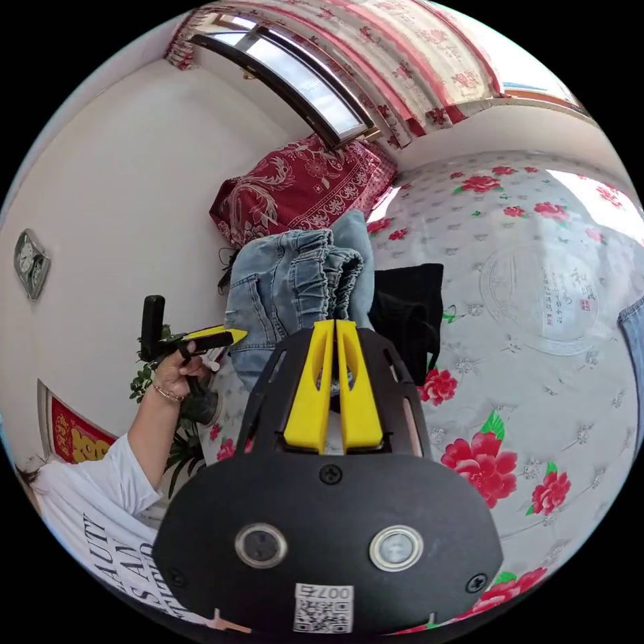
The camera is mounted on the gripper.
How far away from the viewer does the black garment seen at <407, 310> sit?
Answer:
12.0 inches
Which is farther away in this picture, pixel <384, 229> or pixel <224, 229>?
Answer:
pixel <224, 229>
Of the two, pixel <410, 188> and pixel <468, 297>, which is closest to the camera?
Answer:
pixel <468, 297>
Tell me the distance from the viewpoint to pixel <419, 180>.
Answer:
40.8 inches
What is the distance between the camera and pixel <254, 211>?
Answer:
32.4 inches
